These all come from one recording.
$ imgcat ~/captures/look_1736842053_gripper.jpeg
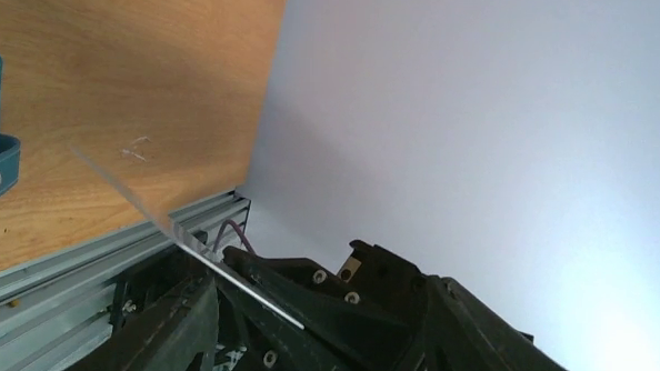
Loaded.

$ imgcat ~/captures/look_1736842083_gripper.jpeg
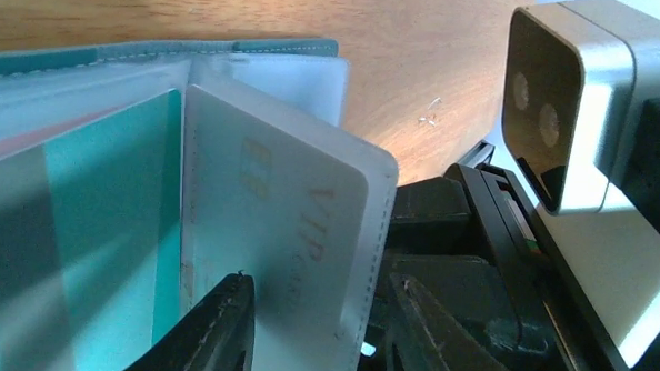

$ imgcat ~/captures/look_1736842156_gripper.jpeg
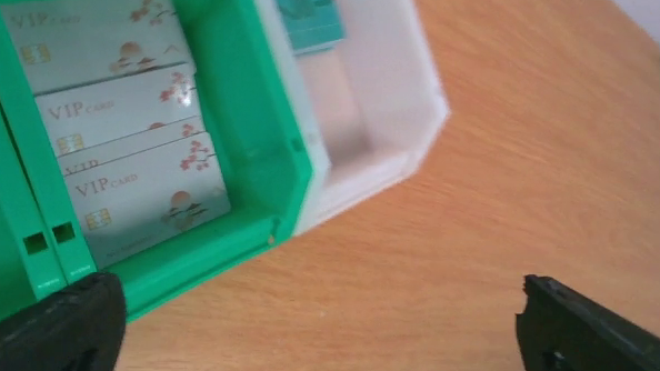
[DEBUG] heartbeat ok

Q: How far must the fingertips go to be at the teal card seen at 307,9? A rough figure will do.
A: Distance is 10 inches.
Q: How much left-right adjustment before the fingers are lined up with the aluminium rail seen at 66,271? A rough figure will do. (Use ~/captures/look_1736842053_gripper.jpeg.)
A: Roughly 8 inches left for the aluminium rail seen at 66,271.
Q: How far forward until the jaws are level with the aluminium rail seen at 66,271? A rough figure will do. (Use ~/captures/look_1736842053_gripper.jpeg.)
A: About 8 inches along the axis.
